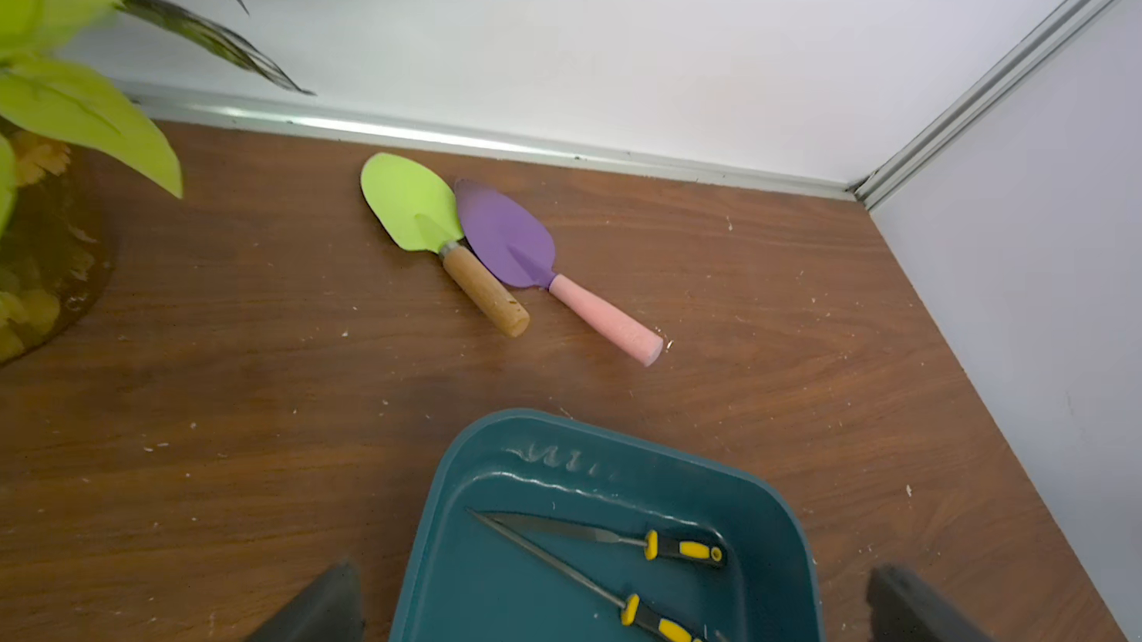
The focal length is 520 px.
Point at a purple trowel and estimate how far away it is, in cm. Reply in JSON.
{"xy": [512, 243], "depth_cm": 44.0}
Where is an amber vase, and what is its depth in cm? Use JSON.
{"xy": [49, 285], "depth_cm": 26.5}
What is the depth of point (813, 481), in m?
0.463
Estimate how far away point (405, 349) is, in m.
0.362
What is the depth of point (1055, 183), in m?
0.603
